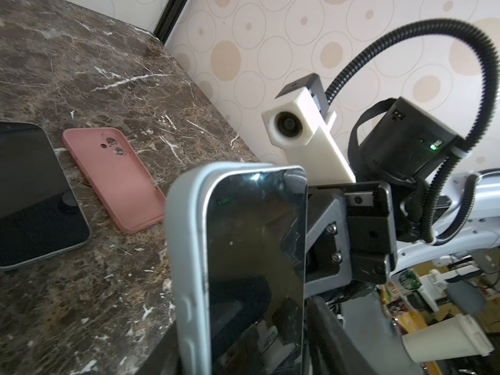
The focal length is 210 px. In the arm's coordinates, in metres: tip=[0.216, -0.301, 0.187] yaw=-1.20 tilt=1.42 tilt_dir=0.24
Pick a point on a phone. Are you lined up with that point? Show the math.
Phone: pixel (28, 221)
Where the gripper would land, going straight down: below the picture
Gap right in the picture ≈ -0.123 m
Gap up in the picture ≈ 0.096 m
Picture right, in the arm's axes = (cos(yaw), sin(yaw)) = (cos(-1.20), sin(-1.20)) = (0.362, -0.932)
Picture up, in the arm's axes = (-sin(yaw), cos(yaw)) = (0.932, 0.362)
Move = gap right × picture right + gap up × picture up = -0.123 × (0.362, -0.932) + 0.096 × (0.932, 0.362) = (0.045, 0.149) m
Target = tip + move = (0.216, -0.301) + (0.045, 0.149) = (0.261, -0.152) m
Length of the move = √(0.045² + 0.149²) = 0.156 m
Lined up (within 0.02 m)? 0.156 ≥ 0.02, so no
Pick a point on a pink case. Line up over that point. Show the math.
Pink case: pixel (106, 158)
Where the gripper would land, going straight down: below the picture
Gap right in the picture ≈ -0.114 m
Gap up in the picture ≈ 0.213 m
Picture right, in the arm's axes = (cos(yaw), sin(yaw)) = (cos(-1.20), sin(-1.20)) = (0.362, -0.932)
Picture up, in the arm's axes = (-sin(yaw), cos(yaw)) = (0.932, 0.362)
Move = gap right × picture right + gap up × picture up = -0.114 × (0.362, -0.932) + 0.213 × (0.932, 0.362) = (0.157, 0.183) m
Target = tip + move = (0.216, -0.301) + (0.157, 0.183) = (0.373, -0.118) m
Length of the move = √(0.157² + 0.183²) = 0.241 m
Lined up before the move (within 0.02 m)? 0.241 ≥ 0.02, so no
